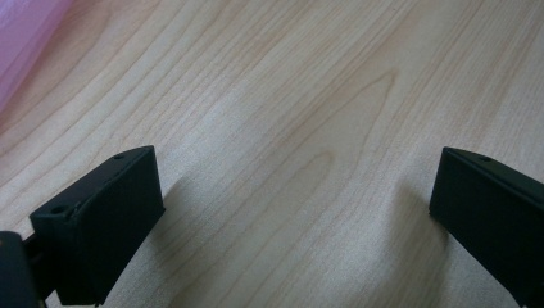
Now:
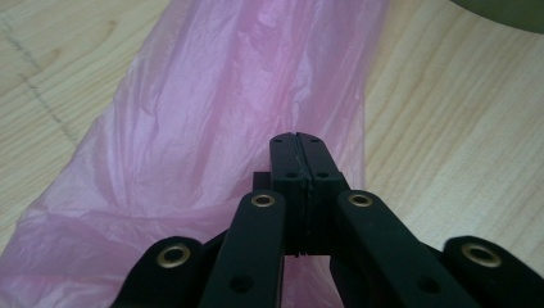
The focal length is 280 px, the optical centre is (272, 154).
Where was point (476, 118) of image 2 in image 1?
[267, 51]
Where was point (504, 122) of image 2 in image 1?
[296, 52]
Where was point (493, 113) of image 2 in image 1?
[287, 44]
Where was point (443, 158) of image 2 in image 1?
[219, 96]
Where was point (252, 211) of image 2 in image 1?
on the gripper
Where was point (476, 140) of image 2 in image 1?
[261, 73]
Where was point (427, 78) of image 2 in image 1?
[224, 17]
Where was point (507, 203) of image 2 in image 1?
[278, 134]
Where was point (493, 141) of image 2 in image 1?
[279, 73]
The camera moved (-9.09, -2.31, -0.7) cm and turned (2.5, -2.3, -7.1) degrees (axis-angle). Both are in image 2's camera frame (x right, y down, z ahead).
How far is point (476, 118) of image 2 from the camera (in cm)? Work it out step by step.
In image 1: (267, 51)
Lens distortion: small
Without the rotation = (267, 51) rotated by (-2.5, 2.3, 7.1) degrees = (290, 65)
Shift in x = 290 - 476 = -186 px
Pixels from centre = 290 - 272 = 18 px
Depth = (focal length * move right - pixels from centre * move ahead) / shift = (280 * (-9.09) - 18 * (-0.7)) / (-186) = (-2545.2 - (-12.6)) / (-186) = -2532.6 / (-186) = 13.6 cm
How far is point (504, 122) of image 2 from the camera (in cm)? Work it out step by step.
In image 1: (296, 52)
Lens distortion: small
Without the rotation = (296, 52) rotated by (-2.5, 2.3, 7.1) degrees = (318, 70)
Shift in x = 318 - 504 = -186 px
Pixels from centre = 318 - 272 = 46 px
Depth = (focal length * move right - pixels from centre * move ahead) / shift = (280 * (-9.09) - 46 * (-0.7)) / (-186) = (-2545.2 - (-32.2)) / (-186) = -2513 / (-186) = 13.5 cm
